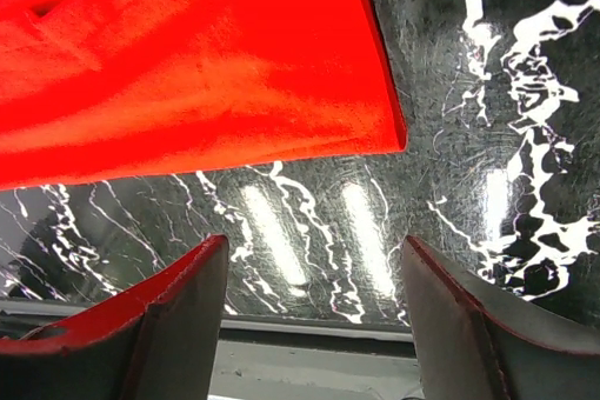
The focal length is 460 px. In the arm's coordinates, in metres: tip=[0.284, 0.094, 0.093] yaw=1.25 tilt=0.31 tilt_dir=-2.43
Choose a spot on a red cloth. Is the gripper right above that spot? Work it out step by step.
Red cloth: at (138, 35)
Going straight down, the gripper lands at: (359, 121)
Offset right in the image ≈ -0.100 m
Offset up in the image ≈ 0.031 m
Image right, in the arm's axes = (cos(yaw), sin(yaw)) = (cos(1.25), sin(1.25)) = (0.315, 0.949)
Image up, in the arm's axes = (-sin(yaw), cos(yaw)) = (-0.949, 0.315)
Move = offset right · image right + offset up · image up = -0.100 · (0.315, 0.949) + 0.031 · (-0.949, 0.315) = (-0.061, -0.085) m
Target = tip + move = (0.284, 0.094) + (-0.061, -0.085) = (0.223, 0.009) m
Length of the move = √((-0.061)² + (-0.085)²) = 0.105 m
Lined up (within 0.02 m)? 0.105 ≥ 0.02, so no
